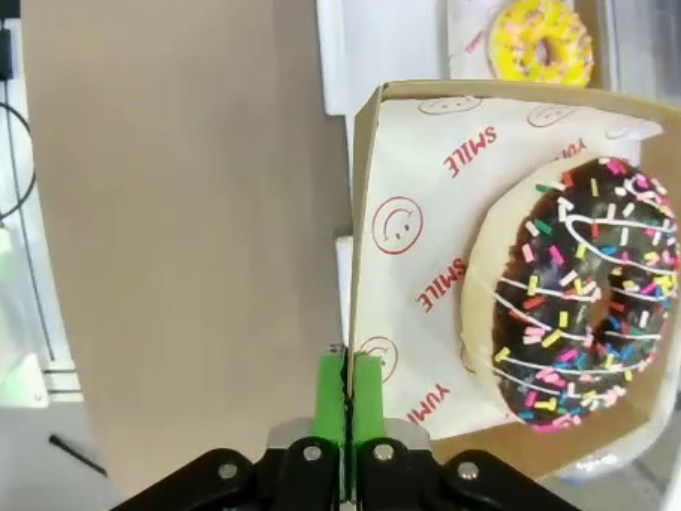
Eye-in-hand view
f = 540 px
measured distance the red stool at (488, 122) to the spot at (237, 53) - not in the image
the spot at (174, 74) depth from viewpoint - 406 millimetres
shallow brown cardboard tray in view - yes
